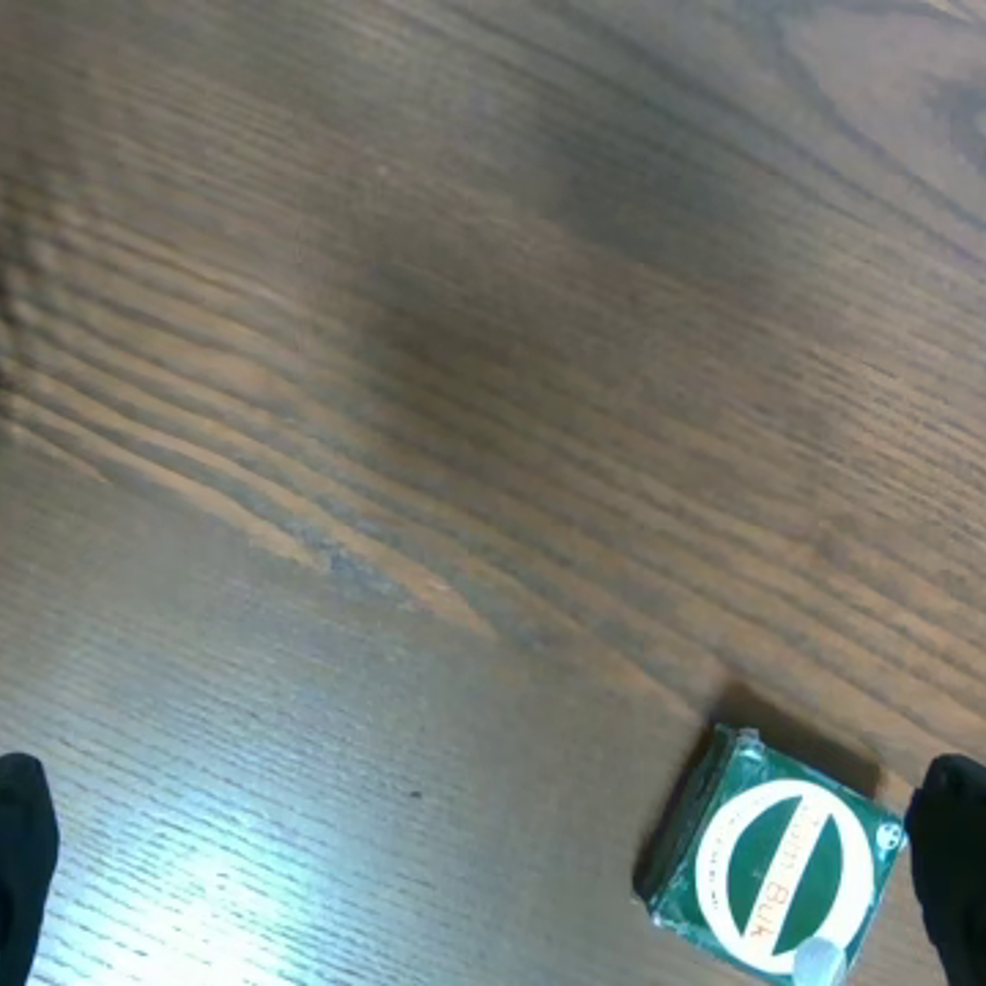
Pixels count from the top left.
To center the teal packet on the gripper's axis, what sideways and vertical motion is required (metres)? Leave out the unit. Count right and up as positive. -> +0.087, -0.148
How much more forward travel do the fingers need to be level with the teal packet (metres)? Leave out the unit. -> 0.118
